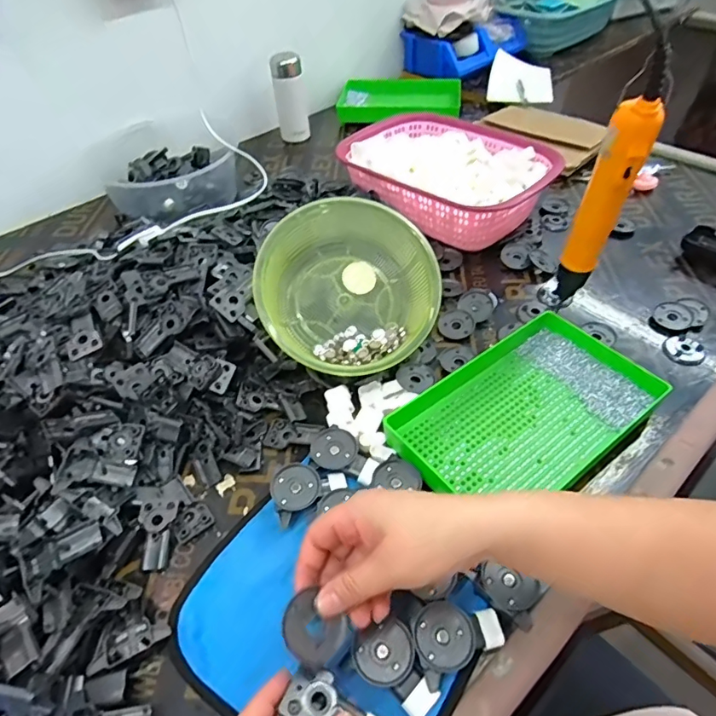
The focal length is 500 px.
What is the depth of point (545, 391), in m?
0.467
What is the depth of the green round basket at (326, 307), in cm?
55.3
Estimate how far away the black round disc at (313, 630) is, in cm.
31.0
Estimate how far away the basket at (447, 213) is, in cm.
76.3
